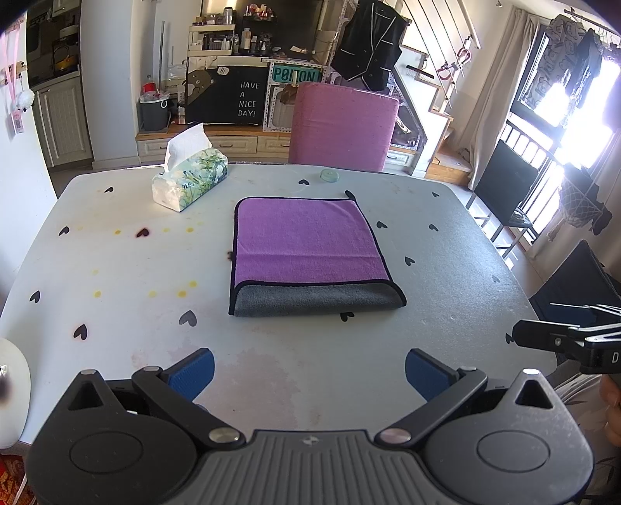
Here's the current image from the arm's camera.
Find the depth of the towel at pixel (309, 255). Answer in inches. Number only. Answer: 20.9
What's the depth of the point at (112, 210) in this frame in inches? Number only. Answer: 20.5
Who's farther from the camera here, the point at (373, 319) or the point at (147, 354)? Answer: point at (373, 319)
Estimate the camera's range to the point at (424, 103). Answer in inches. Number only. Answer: 75.0
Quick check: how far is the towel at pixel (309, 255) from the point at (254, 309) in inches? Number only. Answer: 6.3
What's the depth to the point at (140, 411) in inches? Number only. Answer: 3.3
